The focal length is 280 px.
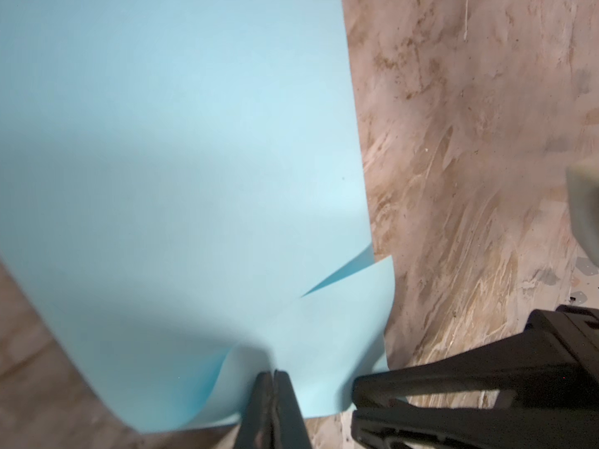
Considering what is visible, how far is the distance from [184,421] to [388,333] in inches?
4.07

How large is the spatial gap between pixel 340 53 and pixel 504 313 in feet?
0.92

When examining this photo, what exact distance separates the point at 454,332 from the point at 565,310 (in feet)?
0.24

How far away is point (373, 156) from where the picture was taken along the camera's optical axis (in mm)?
116

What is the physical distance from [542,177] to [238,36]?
32.3 centimetres

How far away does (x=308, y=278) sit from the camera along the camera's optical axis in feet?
0.33

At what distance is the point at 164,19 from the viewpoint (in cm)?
6.0

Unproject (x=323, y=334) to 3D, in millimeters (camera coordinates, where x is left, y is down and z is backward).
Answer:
(-9, 40, -110)

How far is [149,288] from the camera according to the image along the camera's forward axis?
6.6 cm

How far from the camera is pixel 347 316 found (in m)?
0.12

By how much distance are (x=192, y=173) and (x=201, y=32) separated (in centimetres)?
3.1

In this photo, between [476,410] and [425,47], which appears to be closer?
[476,410]

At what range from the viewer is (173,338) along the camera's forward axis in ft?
0.23

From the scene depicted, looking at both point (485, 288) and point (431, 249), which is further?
point (485, 288)

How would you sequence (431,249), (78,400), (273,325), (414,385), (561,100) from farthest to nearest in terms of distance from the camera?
1. (561,100)
2. (431,249)
3. (414,385)
4. (273,325)
5. (78,400)

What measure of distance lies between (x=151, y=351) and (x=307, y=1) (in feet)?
0.33

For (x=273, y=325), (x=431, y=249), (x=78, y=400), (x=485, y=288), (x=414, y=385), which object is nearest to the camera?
(x=78, y=400)

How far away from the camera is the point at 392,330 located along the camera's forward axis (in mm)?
147

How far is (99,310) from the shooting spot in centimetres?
5.9

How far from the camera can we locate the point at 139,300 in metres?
0.07

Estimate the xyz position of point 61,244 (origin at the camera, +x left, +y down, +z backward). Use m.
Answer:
(0.050, 0.004, -0.053)

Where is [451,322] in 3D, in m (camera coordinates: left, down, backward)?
(-0.101, 0.062, -0.196)
